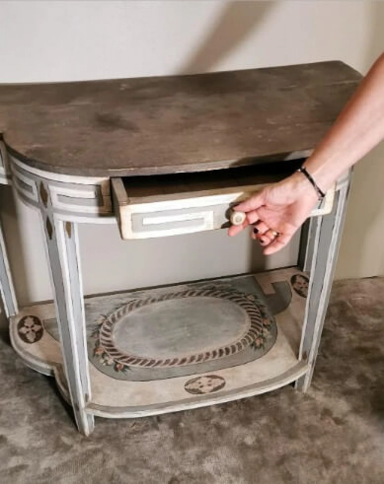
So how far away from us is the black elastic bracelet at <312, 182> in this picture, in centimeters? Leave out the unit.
148.0
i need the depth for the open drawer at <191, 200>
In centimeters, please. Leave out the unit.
145.7
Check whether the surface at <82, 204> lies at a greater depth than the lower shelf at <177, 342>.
nope
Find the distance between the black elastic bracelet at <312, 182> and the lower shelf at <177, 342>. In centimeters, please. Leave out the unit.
61.3
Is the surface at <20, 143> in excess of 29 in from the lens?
yep
